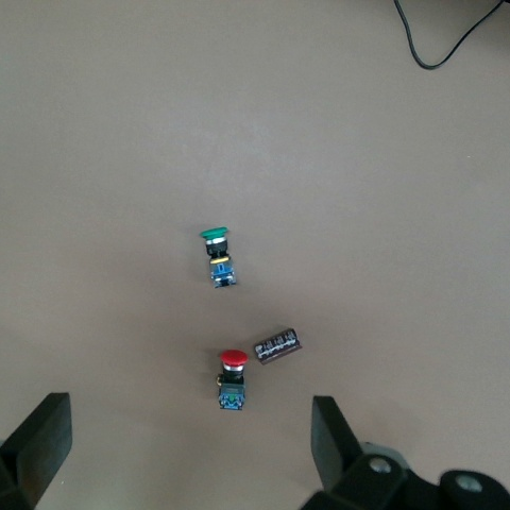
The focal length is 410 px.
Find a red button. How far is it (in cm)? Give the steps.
Position in the image: (233, 358)
Edge pixels: (221, 358), (248, 358)
Apparent size = 248 - 221 = 27 px
Physical size ≈ 3.7 cm
Distance = focal length * physical size / apparent size = 410 * 3.7 / 27 = 56.2 cm
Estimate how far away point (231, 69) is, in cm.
55.2
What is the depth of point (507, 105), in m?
0.544
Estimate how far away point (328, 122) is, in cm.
55.5
